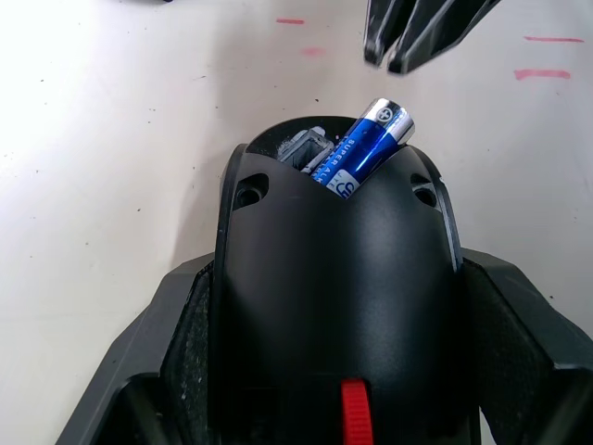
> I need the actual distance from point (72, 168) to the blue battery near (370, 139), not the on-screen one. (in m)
~0.100 m
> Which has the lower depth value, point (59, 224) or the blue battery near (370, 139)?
The blue battery near (370, 139), by the look of it.
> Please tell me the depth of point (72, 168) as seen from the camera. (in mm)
It's 123 mm away.
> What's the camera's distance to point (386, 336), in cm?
About 7.4 cm.
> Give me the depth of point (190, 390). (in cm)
That's 6.4 cm.
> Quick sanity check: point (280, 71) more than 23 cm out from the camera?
no
